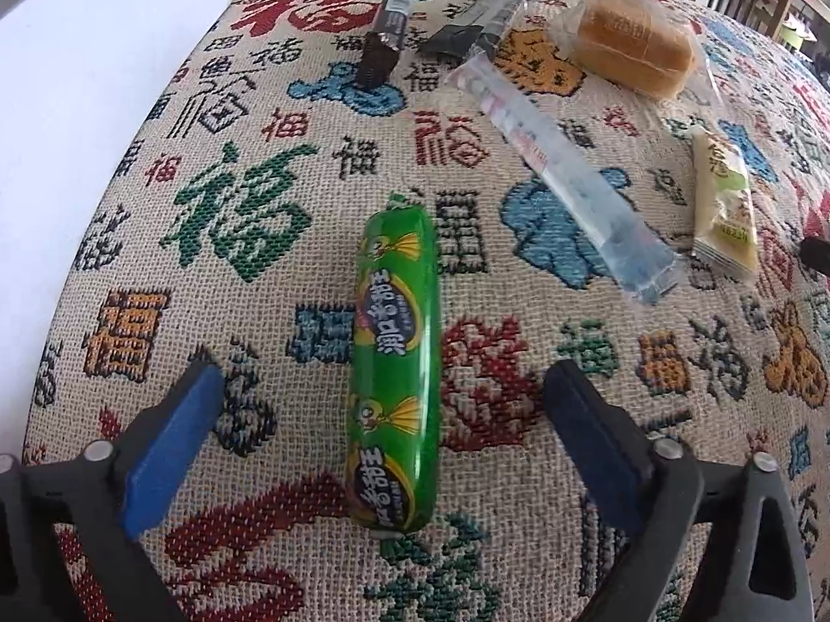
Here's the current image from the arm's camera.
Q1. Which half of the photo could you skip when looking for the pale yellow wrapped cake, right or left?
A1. left

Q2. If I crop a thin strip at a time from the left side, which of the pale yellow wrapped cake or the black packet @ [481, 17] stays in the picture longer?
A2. the pale yellow wrapped cake

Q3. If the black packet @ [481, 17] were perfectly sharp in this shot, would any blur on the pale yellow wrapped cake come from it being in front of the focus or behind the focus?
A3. in front of the focus

